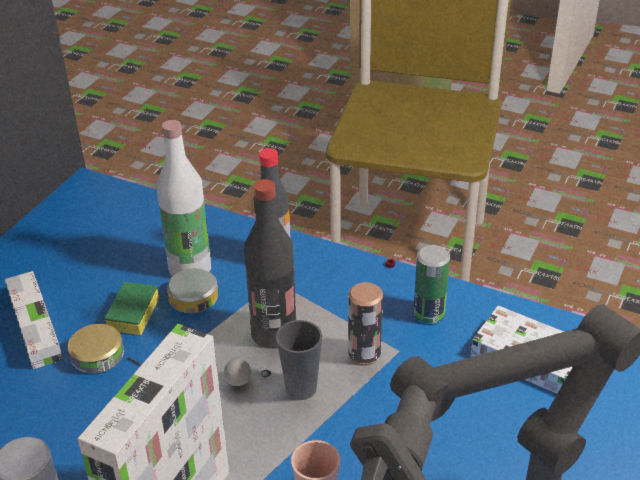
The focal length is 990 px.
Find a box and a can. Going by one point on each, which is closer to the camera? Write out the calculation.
Box: at (163, 418), depth ≈ 118.4 cm
Can: at (431, 284), depth ≈ 159.0 cm
Compare the depths: 118.4 < 159.0
Answer: box
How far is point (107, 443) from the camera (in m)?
1.114
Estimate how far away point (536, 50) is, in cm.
403.5
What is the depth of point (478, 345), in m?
1.567
